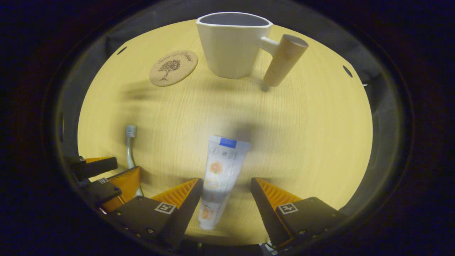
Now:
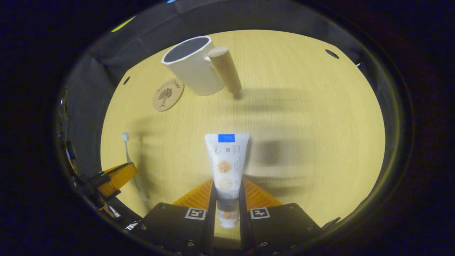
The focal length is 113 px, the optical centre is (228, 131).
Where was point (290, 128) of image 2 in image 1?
[306, 133]
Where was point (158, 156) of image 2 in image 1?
[149, 144]
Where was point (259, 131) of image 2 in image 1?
[281, 131]
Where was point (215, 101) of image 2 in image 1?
[238, 87]
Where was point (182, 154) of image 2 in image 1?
[185, 146]
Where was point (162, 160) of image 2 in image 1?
[155, 151]
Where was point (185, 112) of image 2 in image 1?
[195, 92]
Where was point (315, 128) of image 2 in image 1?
[323, 136]
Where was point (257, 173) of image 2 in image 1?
[271, 173]
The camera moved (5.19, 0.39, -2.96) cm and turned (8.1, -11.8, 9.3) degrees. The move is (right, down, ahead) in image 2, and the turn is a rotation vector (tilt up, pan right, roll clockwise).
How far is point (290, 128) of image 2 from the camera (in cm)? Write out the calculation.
Match in image 1: (306, 133)
Lens distortion: too large to triangulate
Depth: about 13.6 cm
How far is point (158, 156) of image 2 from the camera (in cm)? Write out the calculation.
Match in image 1: (149, 144)
Lens distortion: too large to triangulate
Depth: about 17.2 cm
